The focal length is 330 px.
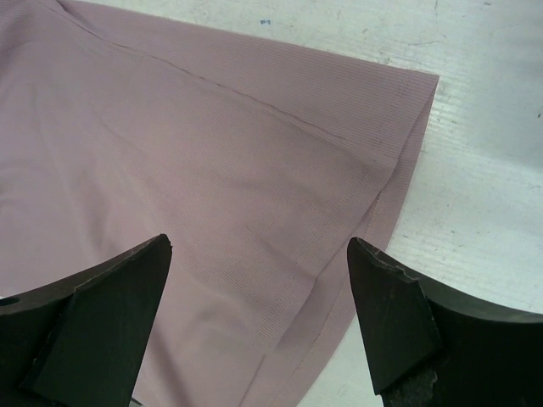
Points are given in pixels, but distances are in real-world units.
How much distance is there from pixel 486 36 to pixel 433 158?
7.2 centimetres

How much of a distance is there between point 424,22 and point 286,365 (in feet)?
0.87

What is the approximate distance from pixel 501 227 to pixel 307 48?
167mm

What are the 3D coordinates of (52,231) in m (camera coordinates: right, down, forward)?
(-0.213, 0.023, 0.319)

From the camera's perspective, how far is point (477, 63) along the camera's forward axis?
0.19 metres

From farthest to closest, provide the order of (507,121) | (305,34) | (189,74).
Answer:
(189,74)
(305,34)
(507,121)

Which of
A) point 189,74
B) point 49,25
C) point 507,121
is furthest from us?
point 49,25

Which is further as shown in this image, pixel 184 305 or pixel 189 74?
pixel 184 305

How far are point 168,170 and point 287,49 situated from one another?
0.13 metres

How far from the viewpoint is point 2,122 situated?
0.31 m

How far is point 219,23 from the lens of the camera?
228 millimetres

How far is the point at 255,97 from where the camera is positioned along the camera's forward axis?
23.2 cm

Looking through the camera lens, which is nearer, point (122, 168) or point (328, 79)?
point (328, 79)

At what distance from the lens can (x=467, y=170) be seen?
0.20 metres

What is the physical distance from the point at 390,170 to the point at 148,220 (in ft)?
0.65

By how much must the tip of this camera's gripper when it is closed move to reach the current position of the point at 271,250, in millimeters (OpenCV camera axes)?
(6, 16, 106)

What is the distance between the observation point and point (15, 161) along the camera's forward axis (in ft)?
1.02

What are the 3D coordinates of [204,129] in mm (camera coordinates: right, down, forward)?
(-50, -59, 249)

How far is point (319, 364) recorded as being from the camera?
0.27 meters

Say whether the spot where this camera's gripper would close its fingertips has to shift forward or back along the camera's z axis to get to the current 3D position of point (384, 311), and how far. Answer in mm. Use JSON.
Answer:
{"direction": "back", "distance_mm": 47}

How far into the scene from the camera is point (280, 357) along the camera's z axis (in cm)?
27.5

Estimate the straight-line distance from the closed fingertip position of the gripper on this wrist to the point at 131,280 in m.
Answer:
0.06

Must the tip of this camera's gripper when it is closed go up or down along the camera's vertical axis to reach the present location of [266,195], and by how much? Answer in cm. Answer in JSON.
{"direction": "up", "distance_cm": 2.6}

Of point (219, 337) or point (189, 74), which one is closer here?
point (189, 74)

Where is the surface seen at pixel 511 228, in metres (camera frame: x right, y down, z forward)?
(0.149, 0.012, 0.204)

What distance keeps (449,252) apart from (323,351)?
0.12 metres

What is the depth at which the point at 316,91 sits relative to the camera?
0.720ft
